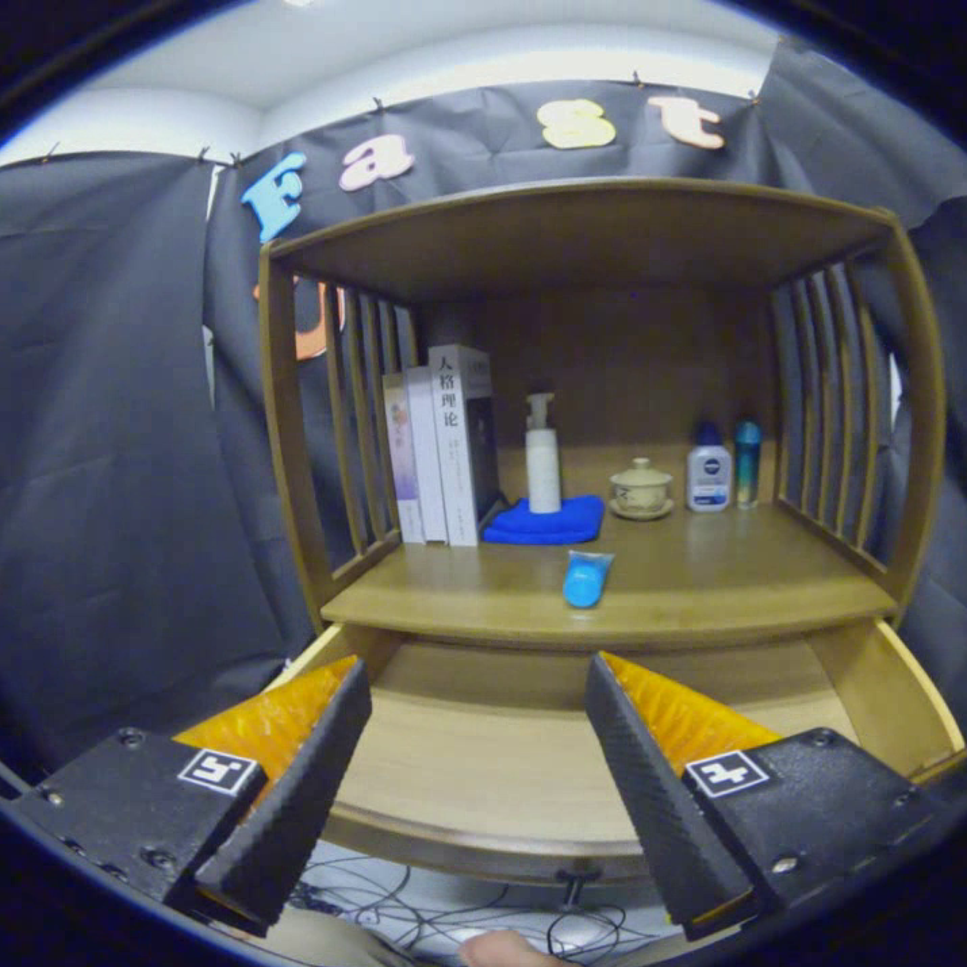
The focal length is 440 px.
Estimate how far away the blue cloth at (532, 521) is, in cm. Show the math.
Physical size ≈ 13.9 cm
Endpoints: (490, 523), (601, 518)
Size in pixels = √((601 - 490)² + (523 - 518)²) = 111 px
Distance = focal length · physical size / size in pixels = 440 · 13.9 / 111 = 55.1 cm
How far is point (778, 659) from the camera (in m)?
0.365
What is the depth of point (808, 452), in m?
0.433
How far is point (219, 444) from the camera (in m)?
1.055
